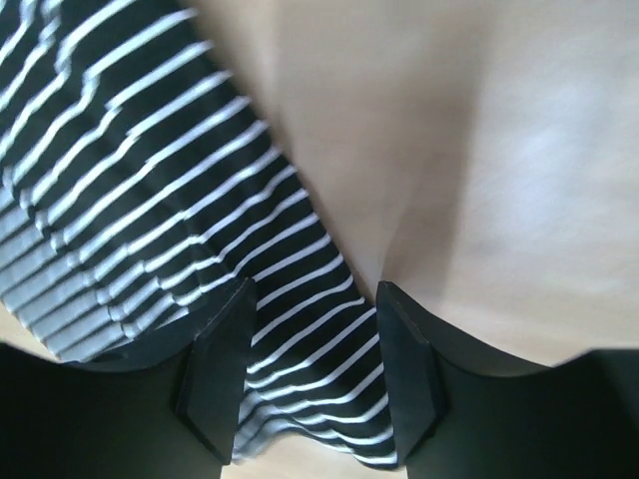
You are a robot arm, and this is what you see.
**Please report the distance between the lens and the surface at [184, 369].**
Approx. 7.5 cm

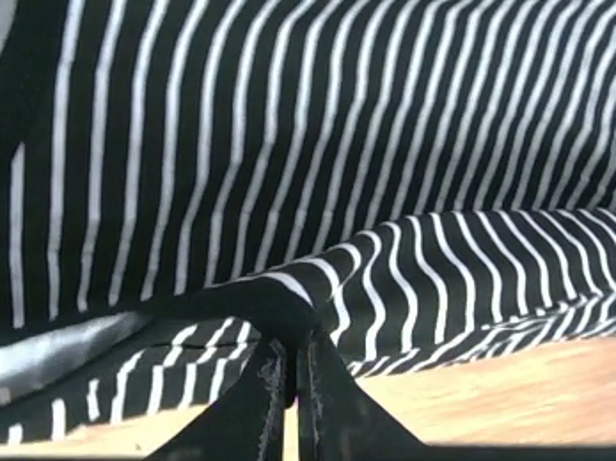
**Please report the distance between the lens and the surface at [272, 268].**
Approx. 21.1 cm

